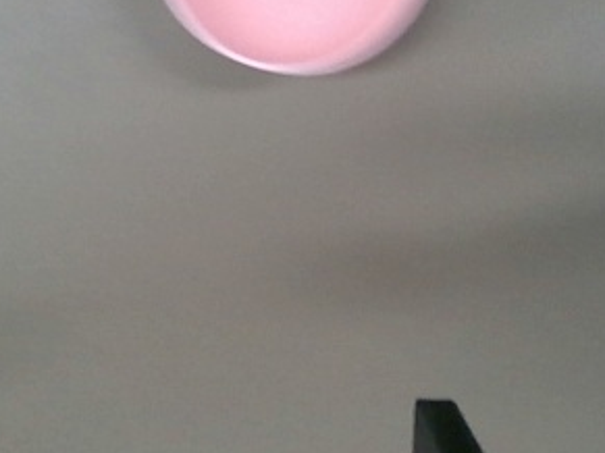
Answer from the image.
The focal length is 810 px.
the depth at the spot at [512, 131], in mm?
Roughly 464 mm from the viewpoint.
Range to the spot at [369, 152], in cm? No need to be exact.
Close to 47 cm.
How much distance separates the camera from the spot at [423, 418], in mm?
148 mm, roughly.
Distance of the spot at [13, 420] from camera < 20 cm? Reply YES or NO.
NO
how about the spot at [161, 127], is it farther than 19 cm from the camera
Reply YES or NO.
YES
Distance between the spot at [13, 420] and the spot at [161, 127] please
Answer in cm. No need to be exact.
I'd say 21 cm.
